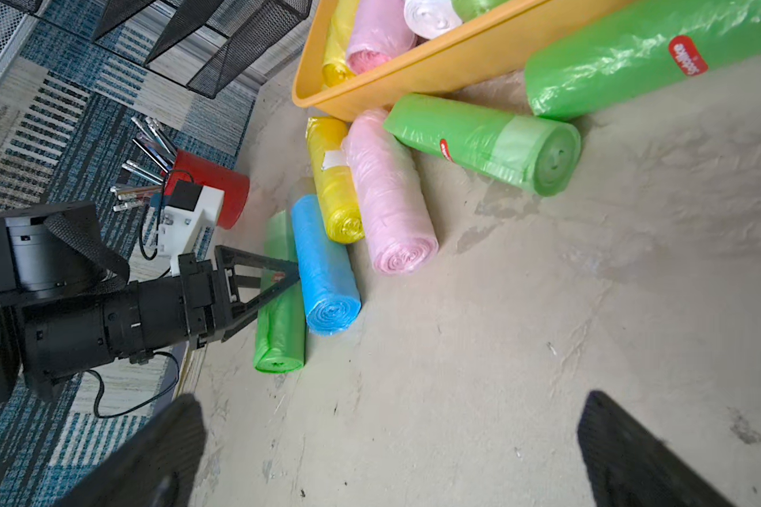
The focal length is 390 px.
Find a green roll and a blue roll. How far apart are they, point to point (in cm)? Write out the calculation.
Green roll: at (523, 150), depth ≈ 21.8 cm
Blue roll: at (332, 296), depth ≈ 32.2 cm
Offset across the image ≈ 15.9 cm
Depth offset = 32.2 − 21.8 = 10.4 cm
Total distance = √(offset across the image² + depth offset²) = √(15.9² + 10.4²) = 19.0 cm
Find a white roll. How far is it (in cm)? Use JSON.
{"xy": [431, 16], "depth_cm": 28.0}
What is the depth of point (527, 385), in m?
0.214
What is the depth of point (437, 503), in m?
0.228
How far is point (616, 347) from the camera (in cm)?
18.9
